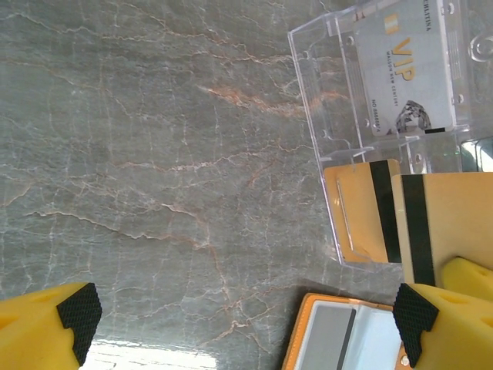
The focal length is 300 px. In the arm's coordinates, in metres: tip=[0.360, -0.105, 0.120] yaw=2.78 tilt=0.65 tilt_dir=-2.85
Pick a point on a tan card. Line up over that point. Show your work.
Tan card: at (370, 212)
Going straight down, the gripper lands at: (156, 231)
Gap right in the picture ≈ 0.147 m
Gap up in the picture ≈ 0.003 m
Picture right, in the arm's axes = (cos(yaw), sin(yaw)) = (cos(2.78), sin(2.78)) = (-0.935, 0.354)
Picture up, in the arm's axes = (-sin(yaw), cos(yaw)) = (-0.354, -0.935)
Move = gap right × picture right + gap up × picture up = 0.147 × (-0.935, 0.354) + 0.003 × (-0.354, -0.935) = (-0.139, 0.049) m
Target = tip + move = (0.360, -0.105) + (-0.139, 0.049) = (0.221, -0.056) m
Length of the move = √((-0.139)² + 0.049²) = 0.147 m
Lined up already (within 0.02 m)? 0.147 ≥ 0.02, so no
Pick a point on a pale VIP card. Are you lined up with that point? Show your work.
Pale VIP card: at (404, 69)
Going straight down, the gripper lands at: (156, 231)
Gap right in the picture ≈ 0.159 m
Gap up in the picture ≈ 0.104 m
Picture right, in the arm's axes = (cos(yaw), sin(yaw)) = (cos(2.78), sin(2.78)) = (-0.935, 0.354)
Picture up, in the arm's axes = (-sin(yaw), cos(yaw)) = (-0.354, -0.935)
Move = gap right × picture right + gap up × picture up = 0.159 × (-0.935, 0.354) + 0.104 × (-0.354, -0.935) = (-0.185, -0.041) m
Target = tip + move = (0.360, -0.105) + (-0.185, -0.041) = (0.175, -0.146) m
Length of the move = √((-0.185)² + (-0.041)²) = 0.189 m
Lined up (within 0.02 m)? 0.189 ≥ 0.02, so no
